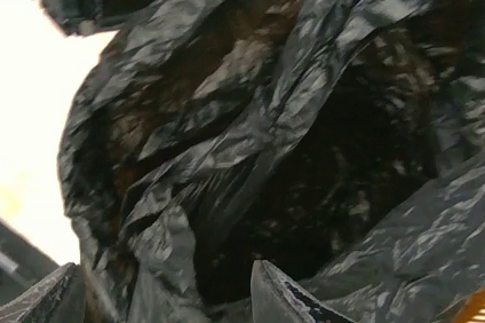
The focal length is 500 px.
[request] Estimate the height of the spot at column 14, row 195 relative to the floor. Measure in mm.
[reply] 0
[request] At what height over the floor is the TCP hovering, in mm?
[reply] 399
